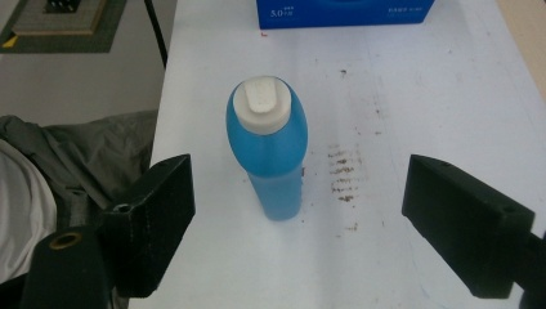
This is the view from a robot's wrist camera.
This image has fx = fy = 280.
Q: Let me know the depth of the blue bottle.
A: Around 15 cm
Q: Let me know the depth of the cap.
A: Around 14 cm
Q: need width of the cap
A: Around 3 cm
